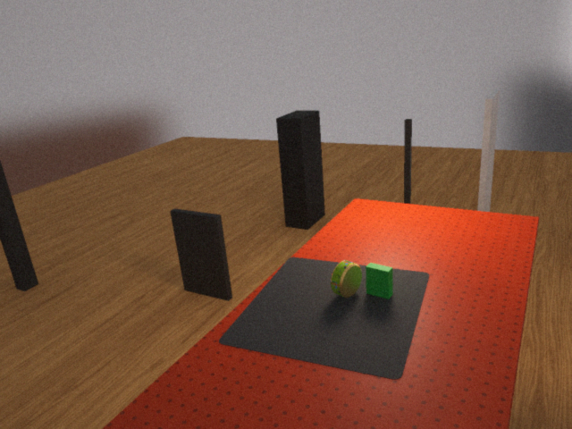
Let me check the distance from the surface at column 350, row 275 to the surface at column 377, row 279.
around 6.4 cm
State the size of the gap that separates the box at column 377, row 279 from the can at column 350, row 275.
around 1.6 cm
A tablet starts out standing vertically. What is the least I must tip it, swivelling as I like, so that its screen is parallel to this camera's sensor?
around 21°
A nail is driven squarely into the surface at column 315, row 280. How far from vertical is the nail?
around 0°
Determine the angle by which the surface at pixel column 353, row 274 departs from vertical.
around 0°
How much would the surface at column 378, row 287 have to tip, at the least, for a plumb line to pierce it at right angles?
around 90°
